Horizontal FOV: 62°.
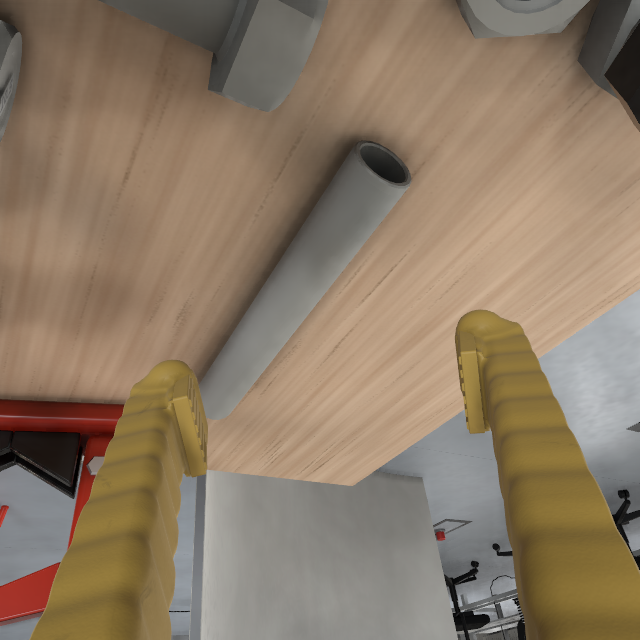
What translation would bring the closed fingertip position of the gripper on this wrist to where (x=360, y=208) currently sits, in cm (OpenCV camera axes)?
(1.6, -8.2, 3.1)

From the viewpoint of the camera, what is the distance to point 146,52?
226mm

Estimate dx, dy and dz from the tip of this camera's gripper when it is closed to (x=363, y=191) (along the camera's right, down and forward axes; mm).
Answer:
(17, -89, 25)

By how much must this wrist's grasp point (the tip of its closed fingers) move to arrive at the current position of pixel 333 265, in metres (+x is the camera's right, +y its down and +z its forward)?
(0.004, -0.057, 0.061)

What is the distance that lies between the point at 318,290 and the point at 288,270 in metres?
0.021

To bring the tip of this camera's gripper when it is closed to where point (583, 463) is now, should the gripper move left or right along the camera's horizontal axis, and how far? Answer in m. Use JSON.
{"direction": "right", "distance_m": 0.053}

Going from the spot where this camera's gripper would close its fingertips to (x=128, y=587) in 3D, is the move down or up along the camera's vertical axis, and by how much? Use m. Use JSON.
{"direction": "down", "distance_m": 0.025}

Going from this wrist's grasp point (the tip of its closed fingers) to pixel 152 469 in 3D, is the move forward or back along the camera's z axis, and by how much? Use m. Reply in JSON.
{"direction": "back", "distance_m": 0.085}

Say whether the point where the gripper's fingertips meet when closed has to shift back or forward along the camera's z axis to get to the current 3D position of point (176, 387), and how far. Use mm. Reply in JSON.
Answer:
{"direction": "back", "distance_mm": 26}

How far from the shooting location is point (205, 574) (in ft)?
4.062

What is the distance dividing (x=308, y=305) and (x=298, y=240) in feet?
0.142

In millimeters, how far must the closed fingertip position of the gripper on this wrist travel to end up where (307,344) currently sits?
177

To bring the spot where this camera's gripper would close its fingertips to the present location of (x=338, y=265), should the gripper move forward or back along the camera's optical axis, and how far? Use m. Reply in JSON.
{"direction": "forward", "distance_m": 0.062}

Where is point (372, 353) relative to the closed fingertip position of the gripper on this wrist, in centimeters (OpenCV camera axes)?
(3.8, 0.0, 19.5)

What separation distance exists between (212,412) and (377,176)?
239mm

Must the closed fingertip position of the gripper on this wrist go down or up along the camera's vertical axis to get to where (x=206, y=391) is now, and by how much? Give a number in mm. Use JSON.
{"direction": "down", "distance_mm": 27}

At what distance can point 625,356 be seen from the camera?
7.015 feet

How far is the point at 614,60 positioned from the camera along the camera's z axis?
21.4 centimetres

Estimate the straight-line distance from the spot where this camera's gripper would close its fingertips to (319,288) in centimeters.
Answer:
8.8

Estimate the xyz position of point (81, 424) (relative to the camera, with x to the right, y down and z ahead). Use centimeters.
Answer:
(-19.4, 8.5, 43.3)
